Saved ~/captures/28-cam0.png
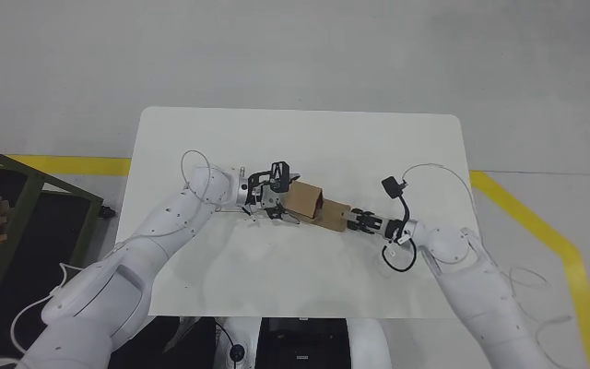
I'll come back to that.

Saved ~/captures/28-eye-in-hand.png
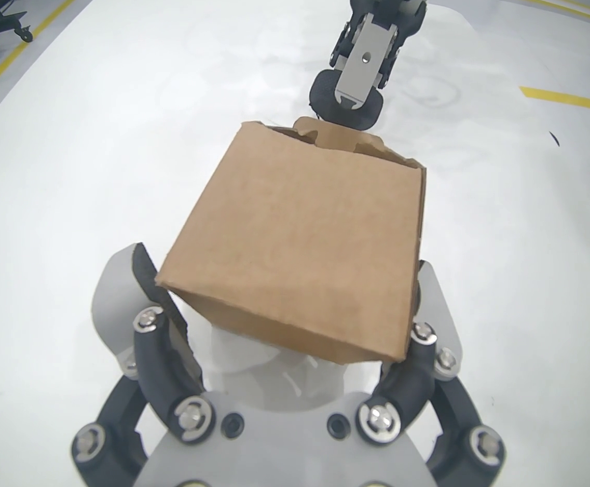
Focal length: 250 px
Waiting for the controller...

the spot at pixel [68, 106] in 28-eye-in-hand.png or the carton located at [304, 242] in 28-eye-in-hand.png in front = carton located at [304, 242] in 28-eye-in-hand.png
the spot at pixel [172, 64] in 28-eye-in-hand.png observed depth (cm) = 26
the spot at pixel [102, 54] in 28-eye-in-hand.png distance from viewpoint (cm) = 27
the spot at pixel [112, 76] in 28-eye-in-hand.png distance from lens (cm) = 25
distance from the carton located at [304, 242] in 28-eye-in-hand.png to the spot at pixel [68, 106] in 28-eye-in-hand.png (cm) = 30
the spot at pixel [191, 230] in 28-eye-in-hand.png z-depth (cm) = 8
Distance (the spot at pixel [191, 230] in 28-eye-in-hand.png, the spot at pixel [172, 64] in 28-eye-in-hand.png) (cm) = 28
